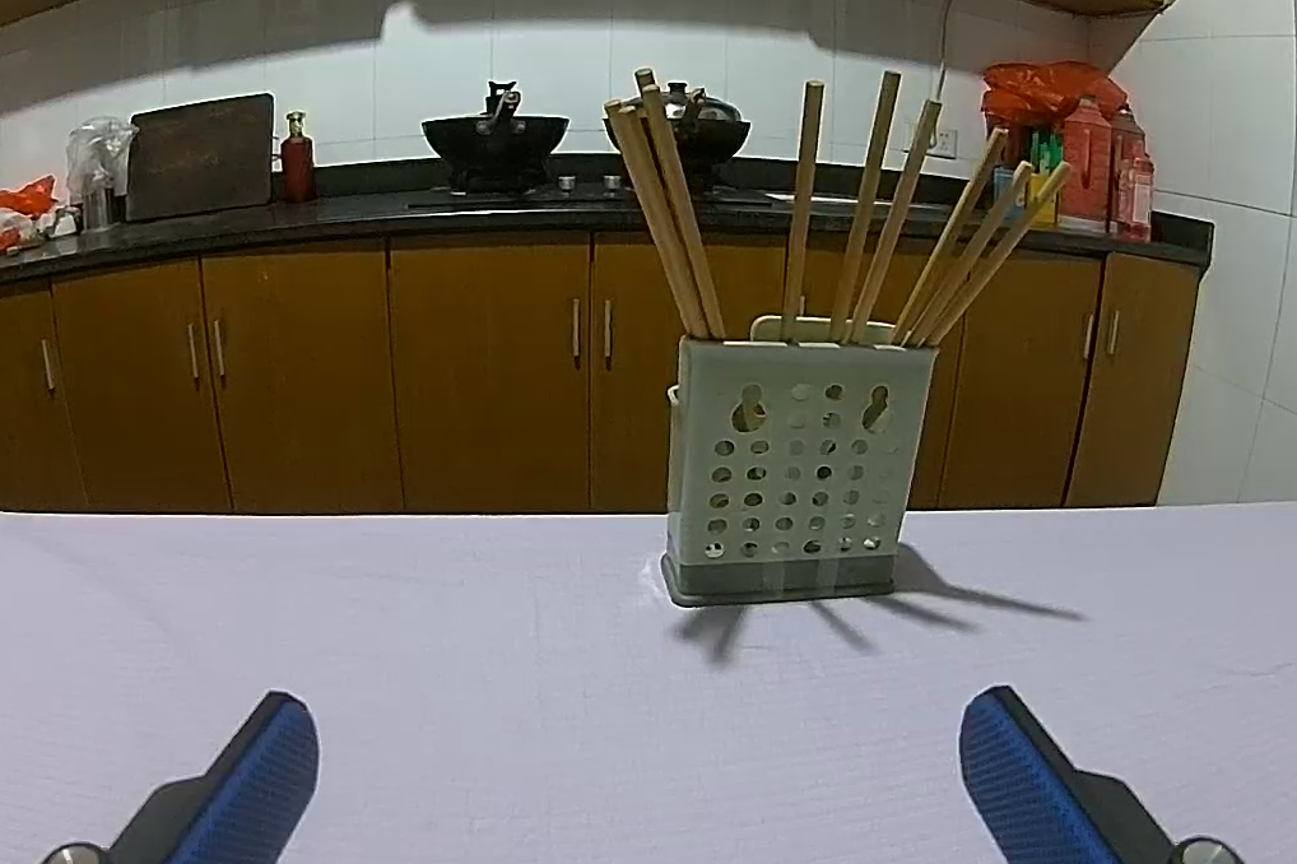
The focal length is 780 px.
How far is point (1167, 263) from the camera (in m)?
1.576
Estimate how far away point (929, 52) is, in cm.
185.4
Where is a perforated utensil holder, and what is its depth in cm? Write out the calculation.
Pixel: (789, 477)
Edge pixels: (794, 598), (804, 317)
Span in the image = √((804 − 794)² + (598 − 317)²) = 281 px
Actual span ≈ 15.8 cm
Distance from the camera = focal length × actual span / span in the image = 780 × 15.8 / 281 = 43.9 cm
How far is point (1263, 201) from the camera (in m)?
1.353
